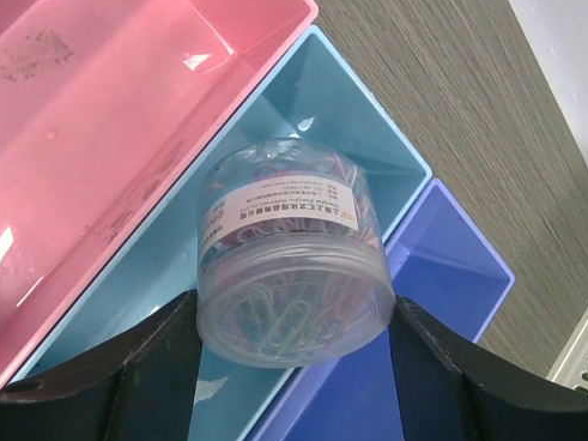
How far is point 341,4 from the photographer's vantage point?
241 millimetres

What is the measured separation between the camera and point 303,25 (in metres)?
0.154

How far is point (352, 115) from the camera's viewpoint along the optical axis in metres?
0.182

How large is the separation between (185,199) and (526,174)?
23.1 cm

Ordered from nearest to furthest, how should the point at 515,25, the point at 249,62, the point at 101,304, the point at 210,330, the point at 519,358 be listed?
the point at 210,330
the point at 249,62
the point at 101,304
the point at 515,25
the point at 519,358

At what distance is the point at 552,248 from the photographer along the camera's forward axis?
33.4 centimetres

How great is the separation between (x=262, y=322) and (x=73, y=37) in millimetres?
136

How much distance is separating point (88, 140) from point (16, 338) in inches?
3.27

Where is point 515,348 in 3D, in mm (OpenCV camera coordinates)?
(160, 92, 328)

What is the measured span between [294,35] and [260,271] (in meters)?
0.079

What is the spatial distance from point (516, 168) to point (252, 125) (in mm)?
190

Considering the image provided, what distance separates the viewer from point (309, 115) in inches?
8.07

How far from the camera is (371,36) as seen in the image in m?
0.250

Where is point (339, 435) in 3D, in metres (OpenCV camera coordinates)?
(0.022, 0.105, 0.223)

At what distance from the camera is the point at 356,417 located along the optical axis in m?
0.224

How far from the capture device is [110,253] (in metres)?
0.134

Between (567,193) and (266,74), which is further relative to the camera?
(567,193)

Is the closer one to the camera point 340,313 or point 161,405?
point 161,405

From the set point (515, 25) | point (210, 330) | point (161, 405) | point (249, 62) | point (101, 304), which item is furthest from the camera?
point (515, 25)

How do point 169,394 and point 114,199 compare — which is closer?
point 169,394

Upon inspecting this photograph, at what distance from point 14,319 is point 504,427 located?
0.178m

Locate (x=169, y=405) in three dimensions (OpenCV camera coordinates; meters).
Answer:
(-0.029, 0.043, 0.107)

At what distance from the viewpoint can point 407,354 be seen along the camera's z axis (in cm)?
12.1
